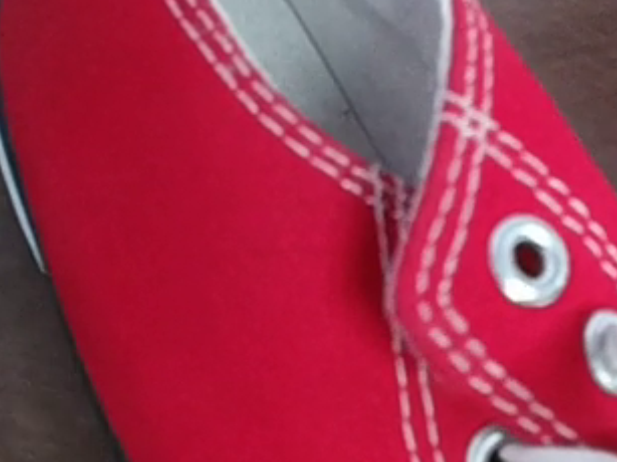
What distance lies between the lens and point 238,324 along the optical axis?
2.78 inches

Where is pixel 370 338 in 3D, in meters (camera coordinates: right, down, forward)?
(0.006, 0.011, 0.066)

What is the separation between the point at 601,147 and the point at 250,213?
119 mm

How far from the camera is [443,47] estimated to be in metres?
0.074

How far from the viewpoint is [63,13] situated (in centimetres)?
9.1

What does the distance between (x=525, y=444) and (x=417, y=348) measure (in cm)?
1.5

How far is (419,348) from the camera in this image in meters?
0.064

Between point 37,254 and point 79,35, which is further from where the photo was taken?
point 37,254

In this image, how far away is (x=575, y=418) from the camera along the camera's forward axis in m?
0.063

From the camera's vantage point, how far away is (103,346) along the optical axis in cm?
8.7

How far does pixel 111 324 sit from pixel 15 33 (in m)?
0.052

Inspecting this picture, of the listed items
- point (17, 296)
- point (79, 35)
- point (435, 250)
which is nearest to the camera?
point (435, 250)

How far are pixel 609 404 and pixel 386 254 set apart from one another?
0.028 m

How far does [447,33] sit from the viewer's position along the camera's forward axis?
0.242 feet

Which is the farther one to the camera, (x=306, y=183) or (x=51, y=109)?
(x=51, y=109)

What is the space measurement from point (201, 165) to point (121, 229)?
0.017 metres

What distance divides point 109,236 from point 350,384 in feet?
0.126

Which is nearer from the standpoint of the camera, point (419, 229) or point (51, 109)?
point (419, 229)

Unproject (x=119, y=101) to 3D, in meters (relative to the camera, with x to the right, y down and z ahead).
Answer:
(-0.024, -0.017, 0.084)

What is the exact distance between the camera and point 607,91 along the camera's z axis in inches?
6.59

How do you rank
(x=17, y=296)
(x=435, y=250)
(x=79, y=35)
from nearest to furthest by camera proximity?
(x=435, y=250) < (x=79, y=35) < (x=17, y=296)

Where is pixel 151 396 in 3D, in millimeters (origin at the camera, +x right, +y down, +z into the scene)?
(-19, 19, 79)

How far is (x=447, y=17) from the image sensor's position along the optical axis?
0.074 meters
